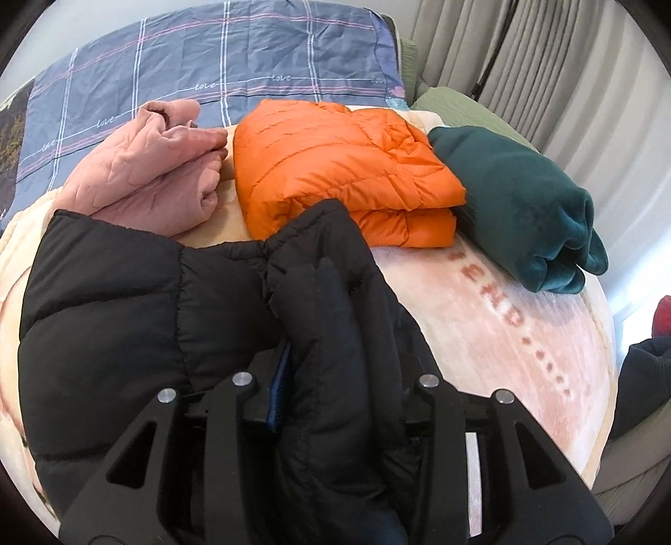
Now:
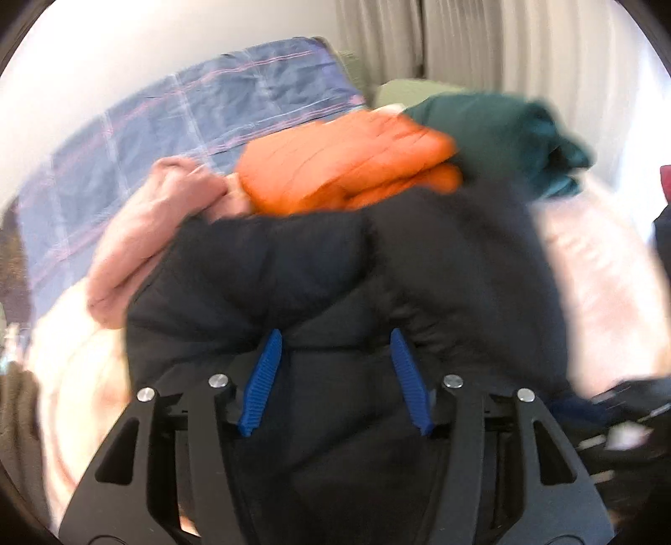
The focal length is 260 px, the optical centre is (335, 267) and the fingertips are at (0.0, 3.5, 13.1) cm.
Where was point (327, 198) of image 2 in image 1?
[287, 212]
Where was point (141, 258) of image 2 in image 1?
[95, 206]
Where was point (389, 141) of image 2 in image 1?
[395, 165]
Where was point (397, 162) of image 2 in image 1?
[386, 196]
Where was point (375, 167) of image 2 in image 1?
[356, 193]
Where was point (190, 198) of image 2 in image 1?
[156, 160]
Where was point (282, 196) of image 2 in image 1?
[250, 186]
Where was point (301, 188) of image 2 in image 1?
[266, 189]
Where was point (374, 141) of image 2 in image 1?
[378, 158]
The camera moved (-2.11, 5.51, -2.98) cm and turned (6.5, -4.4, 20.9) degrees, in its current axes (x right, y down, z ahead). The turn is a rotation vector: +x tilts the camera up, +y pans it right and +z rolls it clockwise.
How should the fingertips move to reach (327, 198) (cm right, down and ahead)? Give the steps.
Match in image 1: (287, 212)
Lens distortion: small
Corrected for the turn = (287, 212) rotated by (-6.5, 4.4, -20.9) degrees = (297, 259)
Disparity in y = 259 - 198 = 61 px
Pixels from centre = 259 - 267 = -8 px
Depth = (focal length × move down - pixels from centre × move ahead) / disparity = (260 × 5.51 - (-8) × (-2.98)) / 61 = (1432.6 - 23.84) / 61 = 1408.76 / 61 = 23.1 cm
Right of the camera ≈ -0.7 cm
Down from the camera ≈ -6.3 cm
From the fingertips = (right, down, depth) - fingertips = (-0.7, -6.3, 23.1) - (0.0, 3.5, 13.1) = (-0.7, -9.8, 10.0) cm
If I closed now, would that point be between the fingertips? no
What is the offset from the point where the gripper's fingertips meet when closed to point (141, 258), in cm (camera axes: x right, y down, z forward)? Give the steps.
Match in image 1: (95, 206)
Lens distortion: too large to triangulate
Depth by eye ≈ 21.5 cm
Right of the camera ≈ -20.3 cm
Down from the camera ≈ -1.0 cm
From the fingertips = (right, down, depth) - fingertips = (-20.3, -1.0, 21.5) - (0.0, 3.5, 13.1) = (-20.3, -4.5, 8.4) cm
If I closed now, would that point be between the fingertips? no
